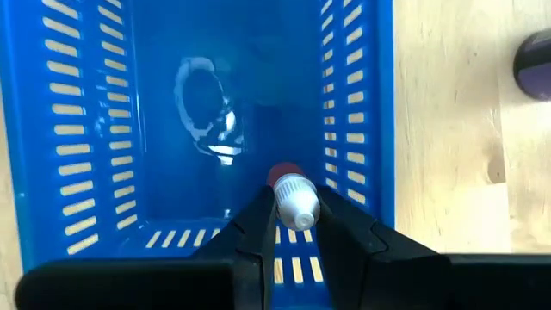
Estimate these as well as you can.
Assess if the surface at (397, 176) is at a larger distance from the camera than the surface at (336, 33). Write 1 for yes and 0 for no.
Answer: 1
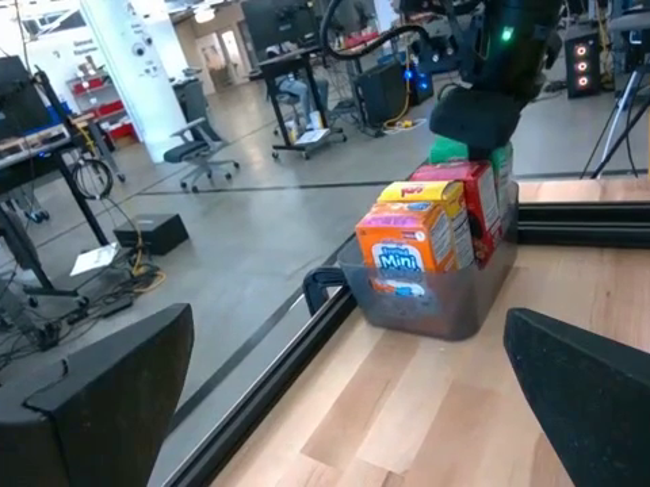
Assess if the surface at (499, 222) is at a larger distance from the camera than the surface at (148, 257). Write 1 for yes and 0 for no.
Answer: 0
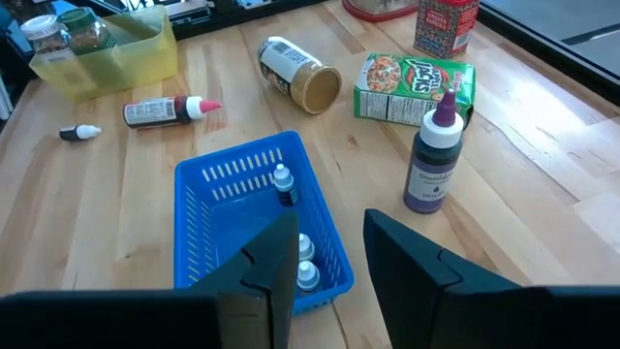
Assess if the surface at (472, 174) is at a larger distance from the camera than the surface at (566, 53). Write 1 for yes and 0 for no.
Answer: 0
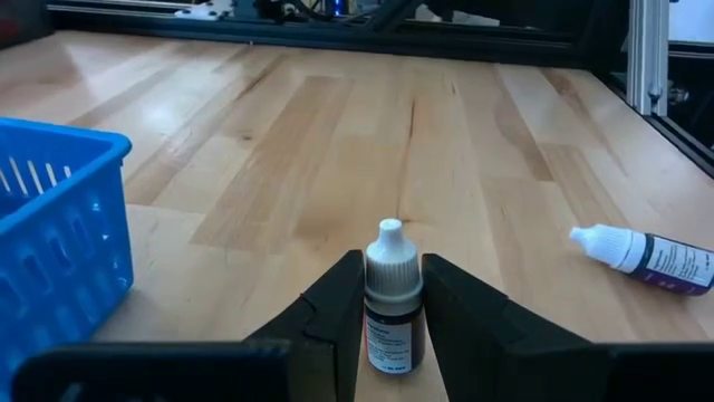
Assess if the surface at (359, 99) is at a larger distance from the camera than the surface at (435, 194). Write 1 for yes and 0 for no.
Answer: 1
